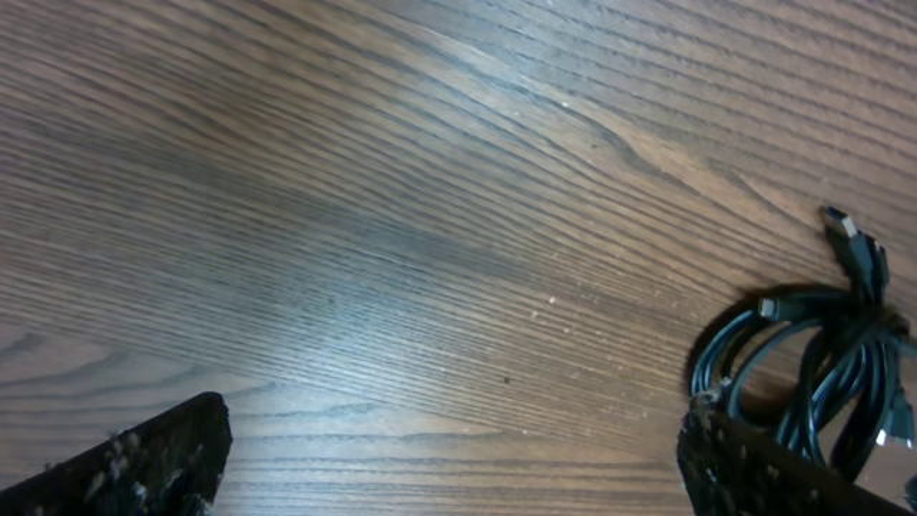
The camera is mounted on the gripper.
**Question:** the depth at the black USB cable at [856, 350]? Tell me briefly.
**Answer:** The depth of the black USB cable at [856, 350] is 23.7 cm.

